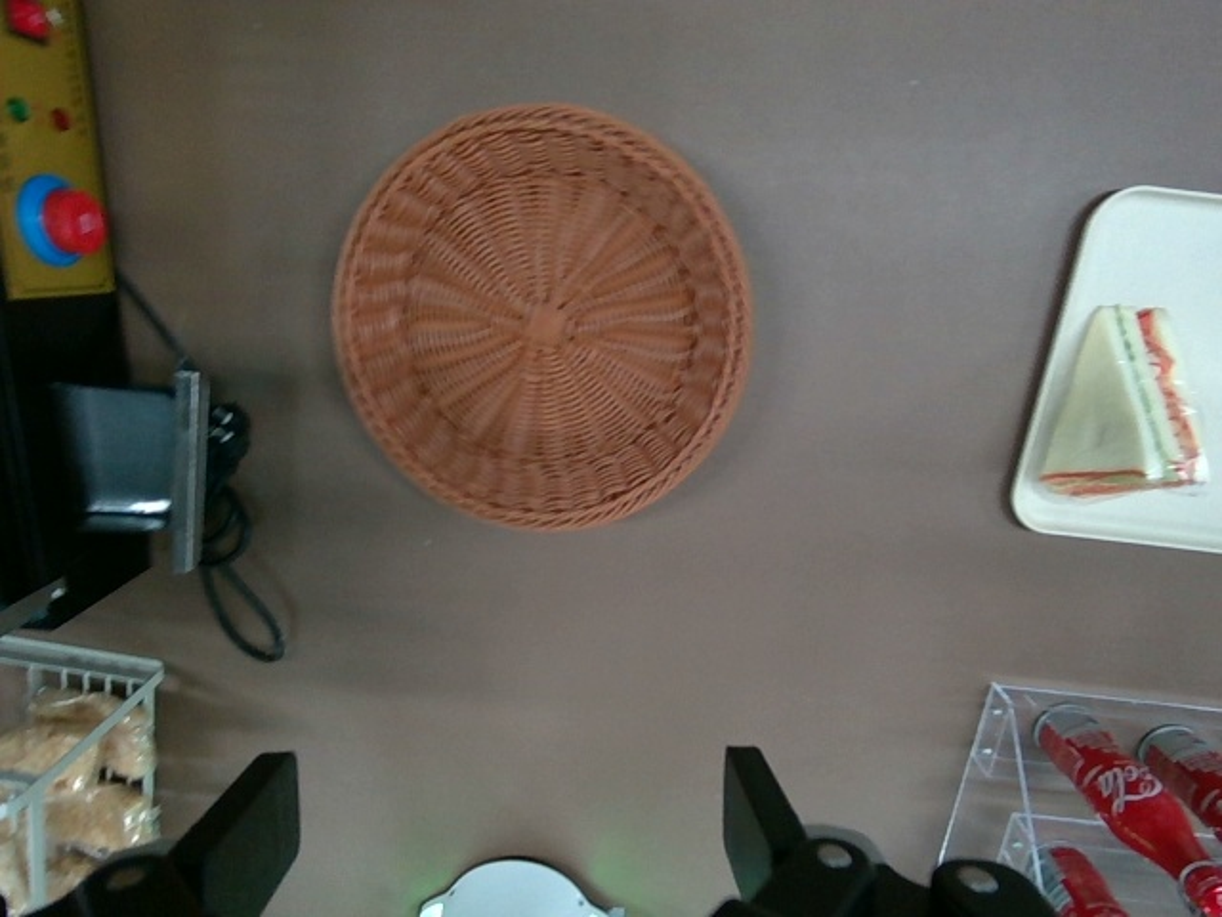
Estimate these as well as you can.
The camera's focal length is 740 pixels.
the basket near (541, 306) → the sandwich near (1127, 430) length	42.2 cm
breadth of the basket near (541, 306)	28.9 cm
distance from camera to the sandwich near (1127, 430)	50.8 cm
